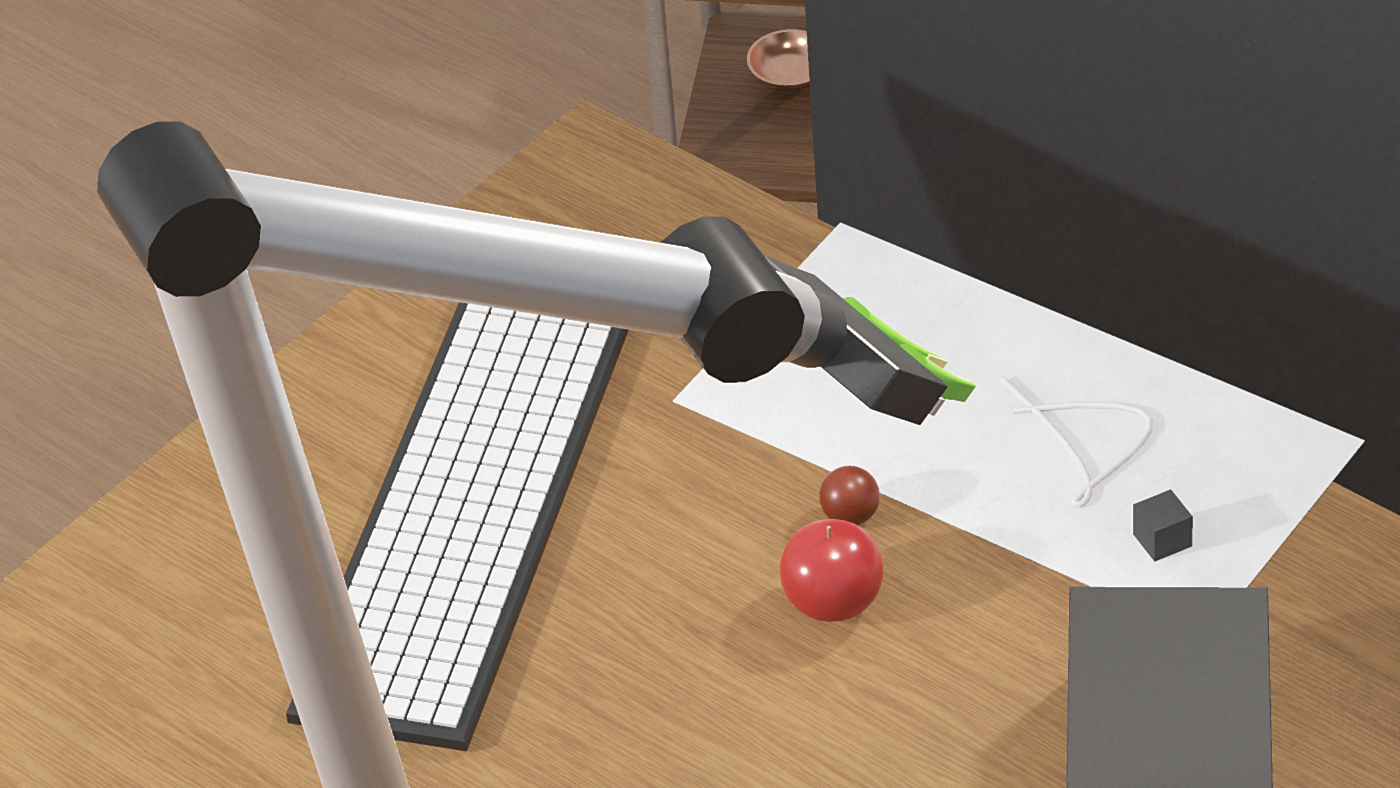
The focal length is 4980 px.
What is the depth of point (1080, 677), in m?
3.312
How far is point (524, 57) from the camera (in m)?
4.938
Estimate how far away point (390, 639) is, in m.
3.478
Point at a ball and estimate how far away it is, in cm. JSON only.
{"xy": [849, 494], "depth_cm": 352.1}
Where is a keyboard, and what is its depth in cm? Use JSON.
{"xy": [472, 511], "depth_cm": 356.1}
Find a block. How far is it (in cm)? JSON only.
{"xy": [1162, 525], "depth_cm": 349.0}
